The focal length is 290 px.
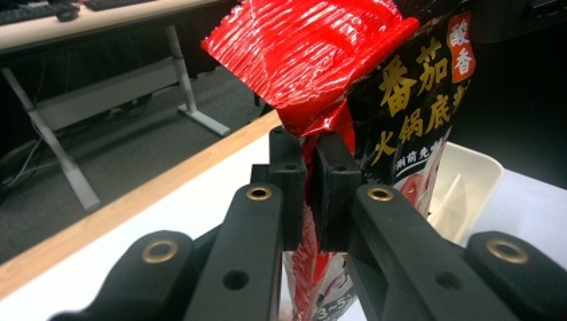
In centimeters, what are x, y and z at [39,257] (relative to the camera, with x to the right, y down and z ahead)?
(-31.5, 12.5, 37.2)

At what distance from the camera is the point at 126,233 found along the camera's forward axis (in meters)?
0.38

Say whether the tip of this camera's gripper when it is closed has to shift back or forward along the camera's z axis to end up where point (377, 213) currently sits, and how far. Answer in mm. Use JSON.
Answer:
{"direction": "back", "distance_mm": 39}

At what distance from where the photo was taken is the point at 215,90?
7.258 feet

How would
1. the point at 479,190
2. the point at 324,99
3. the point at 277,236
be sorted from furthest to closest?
the point at 479,190, the point at 324,99, the point at 277,236

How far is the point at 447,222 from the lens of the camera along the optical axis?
0.34 meters

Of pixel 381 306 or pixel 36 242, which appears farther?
pixel 36 242

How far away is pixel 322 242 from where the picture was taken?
8.8cm

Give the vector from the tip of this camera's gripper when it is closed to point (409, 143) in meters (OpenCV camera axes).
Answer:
(0.059, -0.004, 0.038)

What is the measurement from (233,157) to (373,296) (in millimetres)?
448

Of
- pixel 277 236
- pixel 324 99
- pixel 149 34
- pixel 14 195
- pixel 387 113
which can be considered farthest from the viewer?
pixel 149 34

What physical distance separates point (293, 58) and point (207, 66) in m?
2.54

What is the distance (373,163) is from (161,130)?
188.2 cm

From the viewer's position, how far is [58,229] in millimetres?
1249

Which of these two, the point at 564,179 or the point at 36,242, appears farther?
the point at 36,242

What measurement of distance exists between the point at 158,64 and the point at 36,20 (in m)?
0.66

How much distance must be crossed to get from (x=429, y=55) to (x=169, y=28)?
5.644 ft

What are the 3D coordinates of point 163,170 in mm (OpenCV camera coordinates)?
(-625, 49, 1516)

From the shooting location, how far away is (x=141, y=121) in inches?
75.56

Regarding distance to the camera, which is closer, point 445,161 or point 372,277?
point 372,277

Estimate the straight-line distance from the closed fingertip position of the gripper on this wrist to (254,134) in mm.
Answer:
467

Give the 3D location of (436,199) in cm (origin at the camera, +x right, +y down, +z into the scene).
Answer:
(19.7, 5.0, 37.1)

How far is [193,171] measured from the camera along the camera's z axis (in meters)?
0.49

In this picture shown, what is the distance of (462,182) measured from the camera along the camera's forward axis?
1.144 feet

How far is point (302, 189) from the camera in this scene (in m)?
0.09

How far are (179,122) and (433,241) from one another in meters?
1.98

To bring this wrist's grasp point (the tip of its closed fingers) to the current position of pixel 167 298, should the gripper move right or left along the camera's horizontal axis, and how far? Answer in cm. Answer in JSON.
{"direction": "left", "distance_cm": 2.4}
